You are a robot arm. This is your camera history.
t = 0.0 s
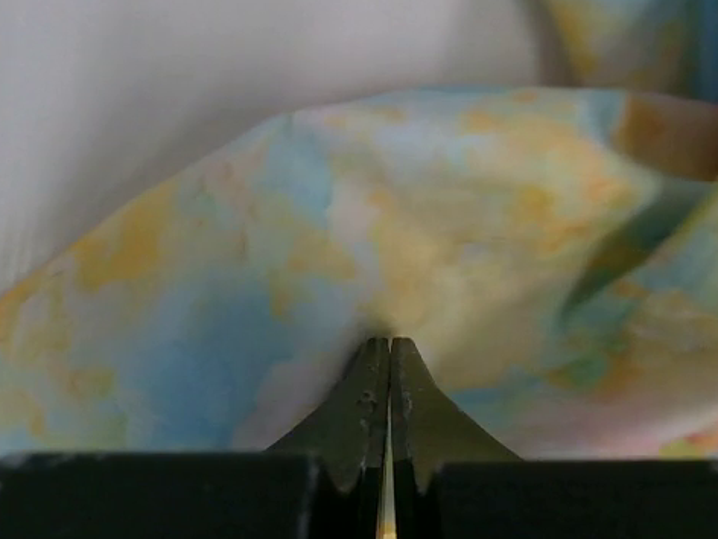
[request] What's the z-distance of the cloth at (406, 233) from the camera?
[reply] 0.145m
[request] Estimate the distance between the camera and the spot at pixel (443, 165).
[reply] 0.141m
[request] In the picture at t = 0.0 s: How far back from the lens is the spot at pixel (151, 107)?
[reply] 0.155m
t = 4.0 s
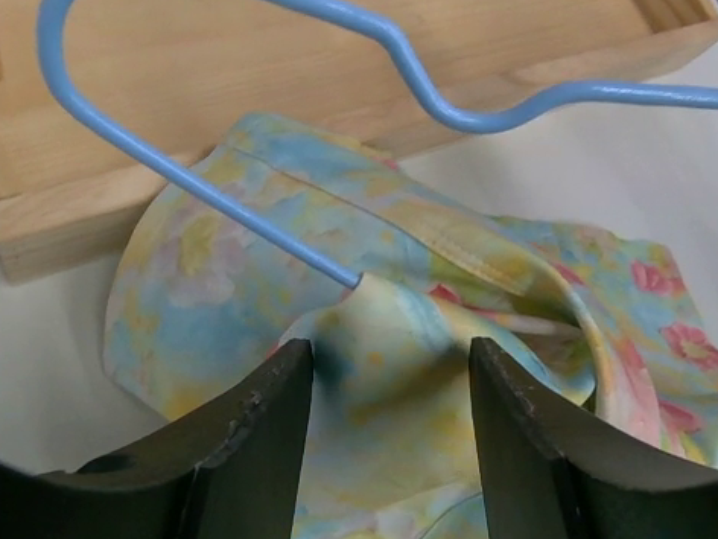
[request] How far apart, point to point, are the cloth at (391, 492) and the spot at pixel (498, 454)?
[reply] 0.065m
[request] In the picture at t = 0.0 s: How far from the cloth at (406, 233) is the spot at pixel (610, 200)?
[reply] 0.054m
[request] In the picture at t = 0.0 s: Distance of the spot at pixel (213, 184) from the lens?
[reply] 0.138m
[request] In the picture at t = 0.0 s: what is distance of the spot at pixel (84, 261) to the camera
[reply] 0.139m
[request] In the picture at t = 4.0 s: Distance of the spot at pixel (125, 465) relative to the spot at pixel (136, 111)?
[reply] 0.273m
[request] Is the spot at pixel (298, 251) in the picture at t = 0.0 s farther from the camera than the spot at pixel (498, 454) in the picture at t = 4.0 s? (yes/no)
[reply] yes
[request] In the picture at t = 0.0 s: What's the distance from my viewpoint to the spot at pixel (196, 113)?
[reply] 0.158m
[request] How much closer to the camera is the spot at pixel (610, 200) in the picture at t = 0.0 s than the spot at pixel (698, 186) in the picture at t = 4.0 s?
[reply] 0.345m
